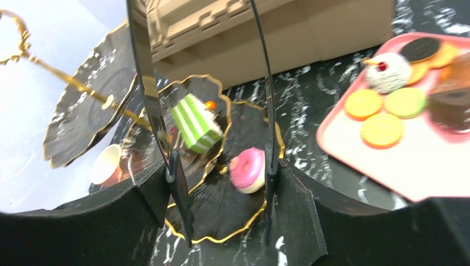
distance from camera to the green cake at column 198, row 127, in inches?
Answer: roughly 10.5 inches
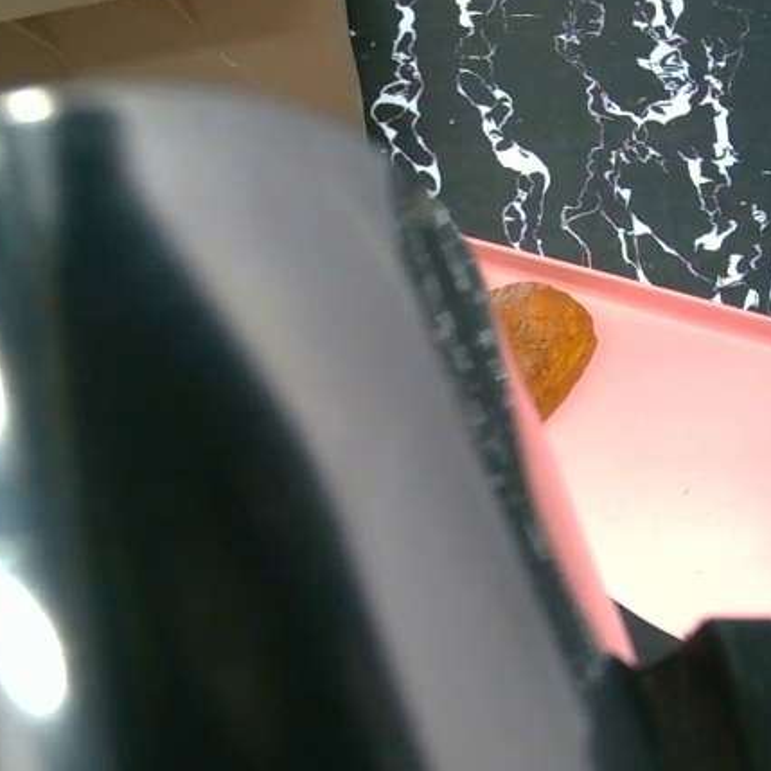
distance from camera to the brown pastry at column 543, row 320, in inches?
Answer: roughly 13.2 inches
